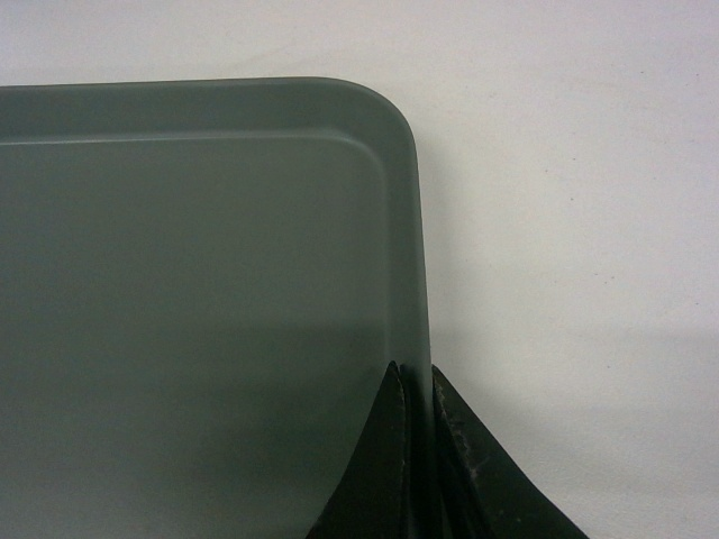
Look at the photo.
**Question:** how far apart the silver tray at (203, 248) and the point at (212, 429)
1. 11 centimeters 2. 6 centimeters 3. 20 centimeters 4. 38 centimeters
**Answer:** 2

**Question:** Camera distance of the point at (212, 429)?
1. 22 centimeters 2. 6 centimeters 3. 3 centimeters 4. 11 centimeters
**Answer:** 4

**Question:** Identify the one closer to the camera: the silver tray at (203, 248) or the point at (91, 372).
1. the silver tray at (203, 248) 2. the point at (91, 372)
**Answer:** 2

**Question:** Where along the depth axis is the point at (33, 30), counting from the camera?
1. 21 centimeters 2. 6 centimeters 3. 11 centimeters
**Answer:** 1

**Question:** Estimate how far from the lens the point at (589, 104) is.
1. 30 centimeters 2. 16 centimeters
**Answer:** 2

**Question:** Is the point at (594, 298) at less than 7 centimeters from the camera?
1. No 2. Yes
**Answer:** 1

